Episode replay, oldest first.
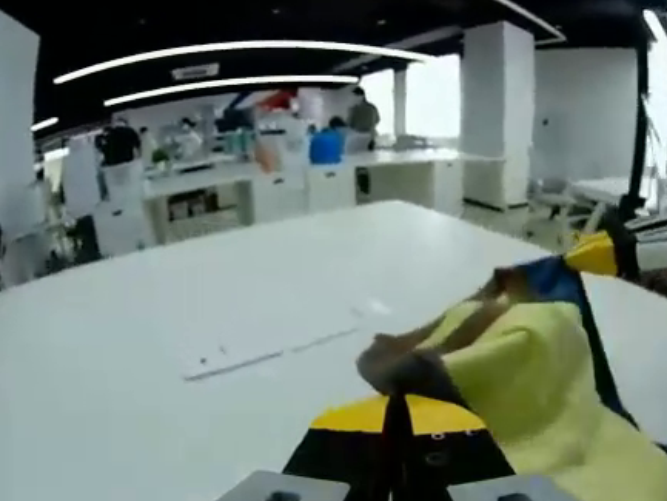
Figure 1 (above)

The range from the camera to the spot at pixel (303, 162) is 2.41 m.
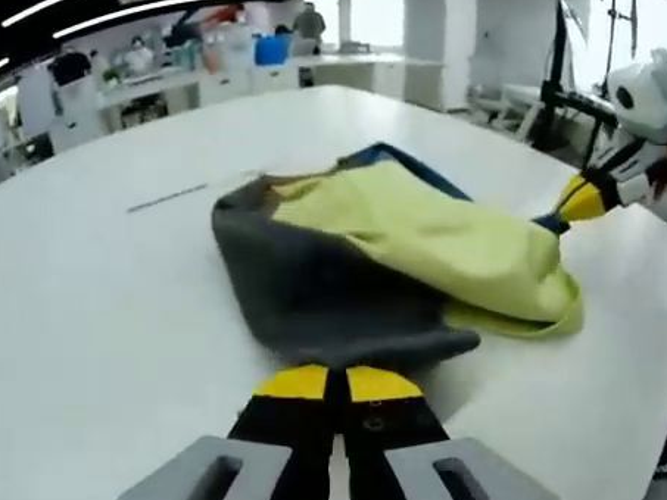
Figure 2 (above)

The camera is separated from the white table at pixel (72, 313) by 0.21 m.
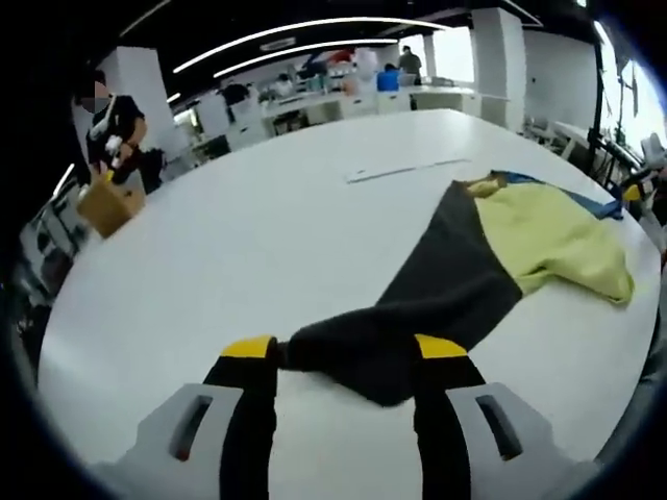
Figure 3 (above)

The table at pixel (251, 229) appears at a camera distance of 0.35 m.
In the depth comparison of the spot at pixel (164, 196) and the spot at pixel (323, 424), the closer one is the spot at pixel (323, 424).
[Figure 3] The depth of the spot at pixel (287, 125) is 4.01 m.
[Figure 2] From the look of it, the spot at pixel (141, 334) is 0.21 m from the camera.
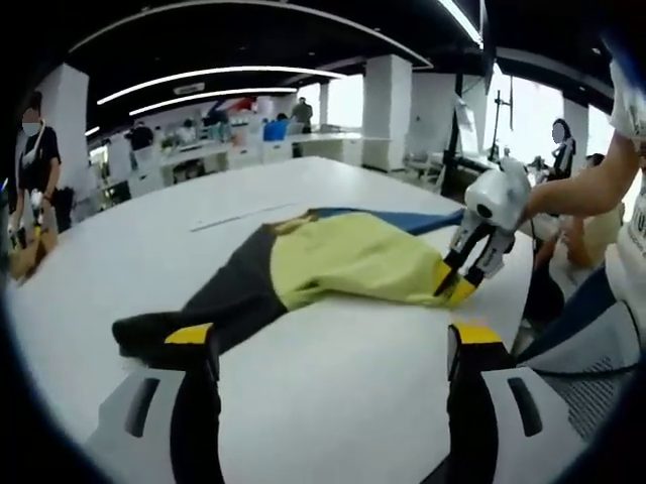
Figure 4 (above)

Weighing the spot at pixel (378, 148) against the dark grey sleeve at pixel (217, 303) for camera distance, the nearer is the dark grey sleeve at pixel (217, 303).
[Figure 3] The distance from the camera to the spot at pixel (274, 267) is 0.27 m.
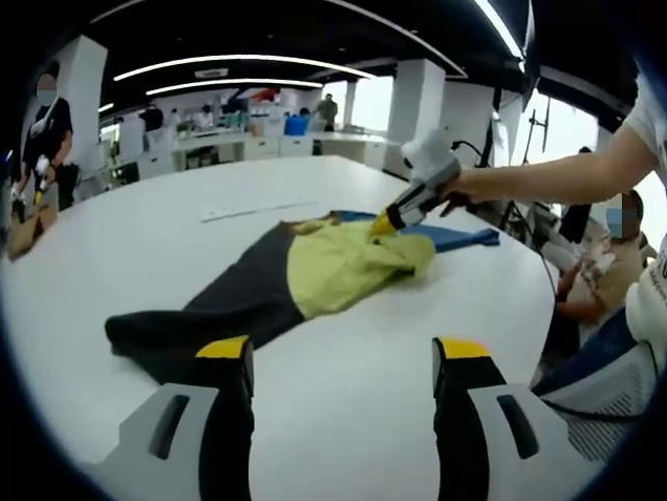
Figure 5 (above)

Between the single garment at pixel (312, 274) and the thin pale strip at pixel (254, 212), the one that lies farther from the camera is the thin pale strip.
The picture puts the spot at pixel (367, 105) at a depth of 4.62 m.
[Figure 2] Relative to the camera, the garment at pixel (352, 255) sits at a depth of 0.22 m.
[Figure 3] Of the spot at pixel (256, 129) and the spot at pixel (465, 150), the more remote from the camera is the spot at pixel (256, 129).
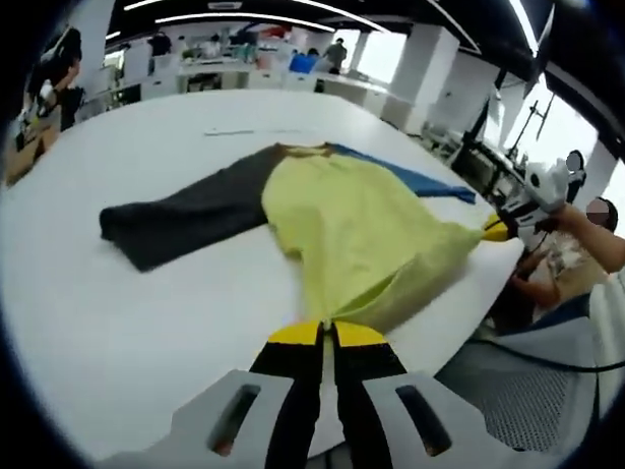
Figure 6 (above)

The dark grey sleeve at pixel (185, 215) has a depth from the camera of 0.25 m.
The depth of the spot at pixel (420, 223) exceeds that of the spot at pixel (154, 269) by 0.11 m.
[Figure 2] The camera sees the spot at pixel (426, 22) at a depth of 3.11 m.
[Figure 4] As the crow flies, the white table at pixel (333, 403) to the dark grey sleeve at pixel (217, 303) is 0.19 m.
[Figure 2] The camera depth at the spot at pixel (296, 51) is 2.85 m.
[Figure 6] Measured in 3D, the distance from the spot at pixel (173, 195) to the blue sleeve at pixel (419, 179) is 0.51 m.
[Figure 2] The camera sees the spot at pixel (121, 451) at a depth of 0.13 m.
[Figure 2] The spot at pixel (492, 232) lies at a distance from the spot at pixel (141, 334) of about 0.29 m.
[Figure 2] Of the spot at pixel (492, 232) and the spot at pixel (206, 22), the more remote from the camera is the spot at pixel (206, 22).
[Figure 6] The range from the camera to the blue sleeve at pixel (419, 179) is 0.46 m.
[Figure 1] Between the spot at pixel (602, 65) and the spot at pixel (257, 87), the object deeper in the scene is the spot at pixel (257, 87).
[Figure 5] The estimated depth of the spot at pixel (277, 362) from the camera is 0.19 m.
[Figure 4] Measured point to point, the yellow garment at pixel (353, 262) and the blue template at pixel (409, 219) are 0.24 m apart.
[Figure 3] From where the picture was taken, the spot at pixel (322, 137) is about 0.71 m away.
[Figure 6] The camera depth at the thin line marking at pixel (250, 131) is 0.47 m.
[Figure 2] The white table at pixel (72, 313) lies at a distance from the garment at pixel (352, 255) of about 0.27 m.
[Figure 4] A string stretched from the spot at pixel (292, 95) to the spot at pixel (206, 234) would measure 6.71 m.
